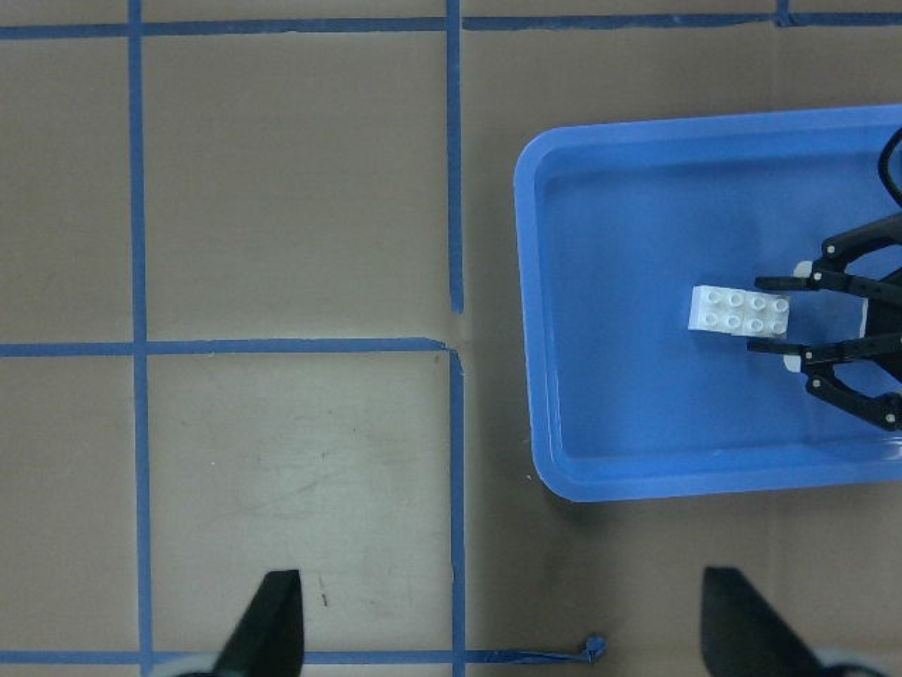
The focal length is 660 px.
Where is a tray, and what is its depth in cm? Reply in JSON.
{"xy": [634, 212], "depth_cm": 47.5}
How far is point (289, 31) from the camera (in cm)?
46.5
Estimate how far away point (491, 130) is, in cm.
47.1
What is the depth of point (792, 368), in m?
0.44
